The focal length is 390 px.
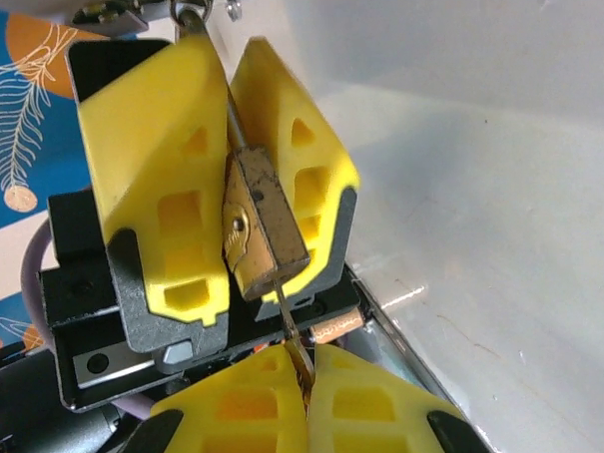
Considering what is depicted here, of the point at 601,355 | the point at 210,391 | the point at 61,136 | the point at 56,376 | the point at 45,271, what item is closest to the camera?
the point at 210,391

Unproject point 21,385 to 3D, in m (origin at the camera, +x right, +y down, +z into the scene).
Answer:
(-0.116, 0.066, 0.161)

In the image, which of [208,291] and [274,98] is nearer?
[274,98]

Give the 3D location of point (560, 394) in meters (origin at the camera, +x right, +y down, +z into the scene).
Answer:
(0.079, 0.051, 0.119)

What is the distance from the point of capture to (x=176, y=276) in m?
0.089

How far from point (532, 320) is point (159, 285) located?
0.346 feet

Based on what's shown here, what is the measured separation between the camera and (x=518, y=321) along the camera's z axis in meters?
0.124

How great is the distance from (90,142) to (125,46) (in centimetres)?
10.0

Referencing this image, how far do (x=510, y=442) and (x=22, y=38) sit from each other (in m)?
0.780

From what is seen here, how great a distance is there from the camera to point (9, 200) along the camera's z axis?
683mm

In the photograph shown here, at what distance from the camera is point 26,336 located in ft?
2.587

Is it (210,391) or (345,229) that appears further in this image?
(345,229)

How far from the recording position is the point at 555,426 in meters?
0.130

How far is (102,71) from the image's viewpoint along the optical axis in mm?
152

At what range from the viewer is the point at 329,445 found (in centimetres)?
5.5

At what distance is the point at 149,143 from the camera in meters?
0.070

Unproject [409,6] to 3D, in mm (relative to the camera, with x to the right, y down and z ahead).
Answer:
(30, -62, 109)

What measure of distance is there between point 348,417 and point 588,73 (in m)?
0.074

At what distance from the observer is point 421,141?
136 millimetres

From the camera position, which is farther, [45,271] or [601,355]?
[45,271]

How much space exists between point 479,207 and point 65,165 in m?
0.746

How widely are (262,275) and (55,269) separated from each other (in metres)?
0.083

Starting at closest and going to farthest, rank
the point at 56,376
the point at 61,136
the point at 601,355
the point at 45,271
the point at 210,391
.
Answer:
the point at 210,391 → the point at 601,355 → the point at 45,271 → the point at 56,376 → the point at 61,136
